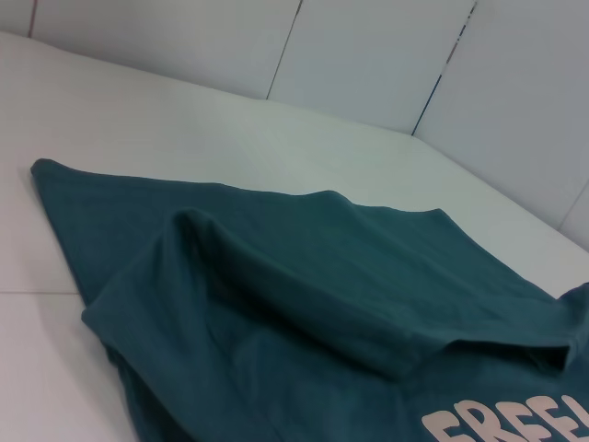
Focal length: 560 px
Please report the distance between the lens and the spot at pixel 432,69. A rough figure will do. 1.16 metres
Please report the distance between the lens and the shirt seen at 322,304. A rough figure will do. 0.36 metres
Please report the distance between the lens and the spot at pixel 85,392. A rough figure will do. 0.29 metres
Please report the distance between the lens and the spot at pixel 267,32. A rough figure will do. 0.95 metres
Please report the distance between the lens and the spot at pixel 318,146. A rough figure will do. 0.87 metres
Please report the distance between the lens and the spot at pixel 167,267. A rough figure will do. 0.32 metres
